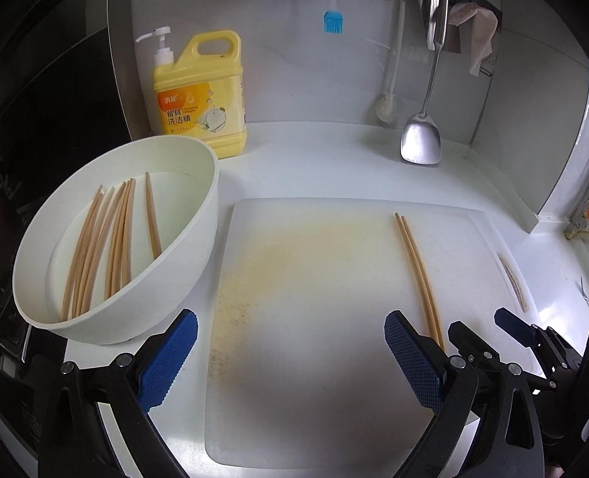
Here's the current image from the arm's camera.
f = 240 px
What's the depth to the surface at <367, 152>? about 405mm
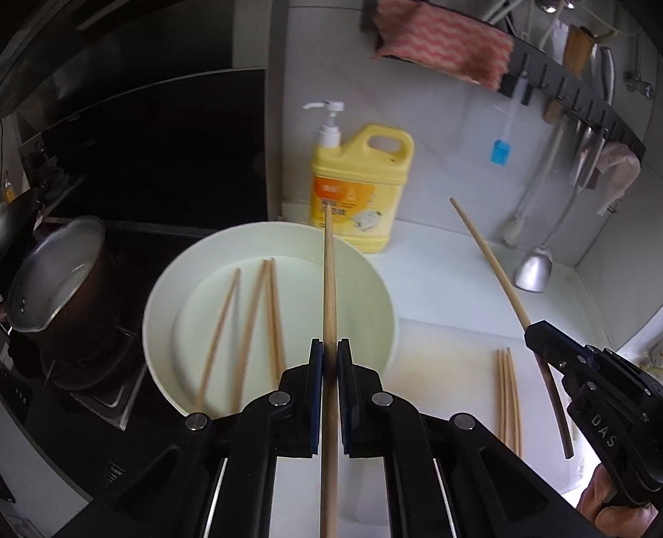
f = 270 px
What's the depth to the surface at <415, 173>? about 423mm
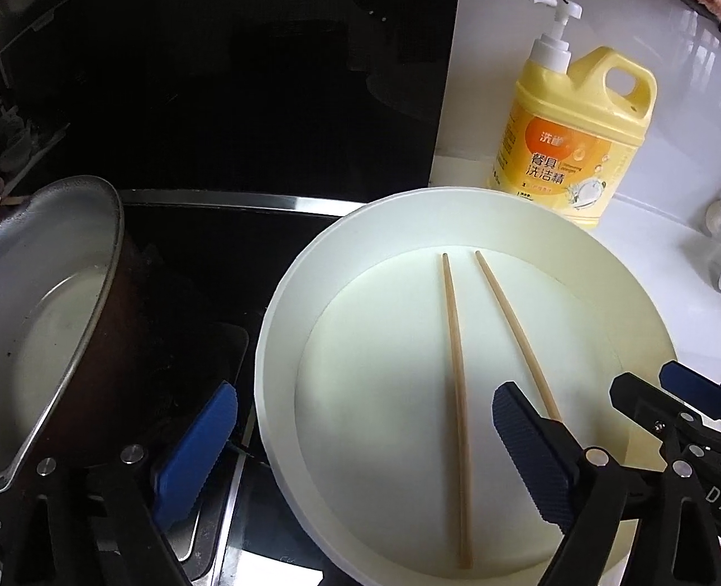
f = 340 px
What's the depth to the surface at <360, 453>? about 191mm
